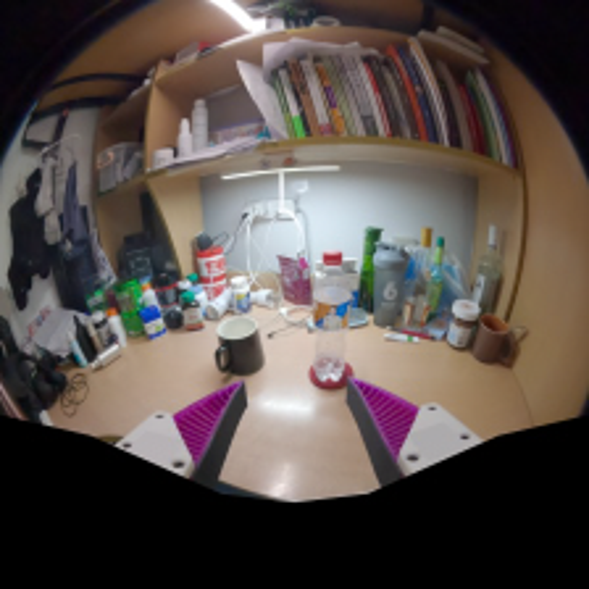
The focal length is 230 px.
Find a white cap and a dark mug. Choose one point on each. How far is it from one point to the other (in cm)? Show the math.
White cap: at (464, 308), depth ≈ 46.5 cm
Dark mug: at (240, 345), depth ≈ 44.2 cm
Difference across the image ≈ 54.0 cm
Depth difference = 46.5 - 44.2 = 2.3 cm
Total distance = √(difference across the image² + depth difference²) = √(54.0² + 2.3²) = 54.0 cm
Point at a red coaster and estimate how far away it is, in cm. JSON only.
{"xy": [329, 385], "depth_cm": 42.1}
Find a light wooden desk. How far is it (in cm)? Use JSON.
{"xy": [290, 435], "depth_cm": 32.8}
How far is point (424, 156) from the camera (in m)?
0.405
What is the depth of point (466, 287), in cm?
54.2
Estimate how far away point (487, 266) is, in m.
0.459
